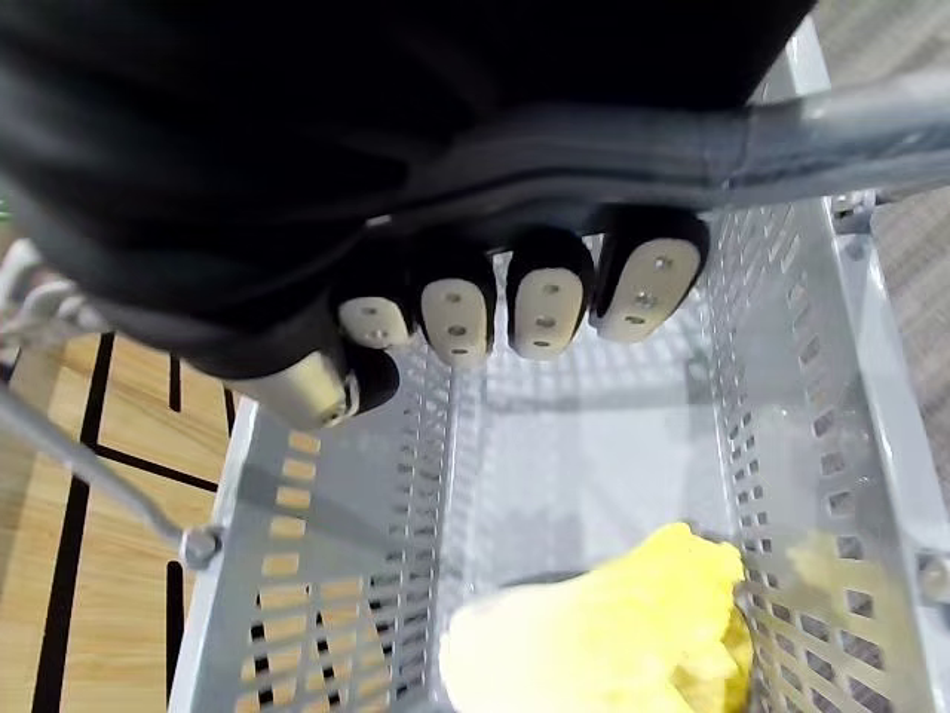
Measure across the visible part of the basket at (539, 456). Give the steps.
Physical size ~ 21.9 cm
Opposite edges: (227, 456), (929, 456)
Apparent size = 929 - 227 = 702 px
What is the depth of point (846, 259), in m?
0.12
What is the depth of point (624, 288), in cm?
8.4
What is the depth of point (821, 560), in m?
0.13
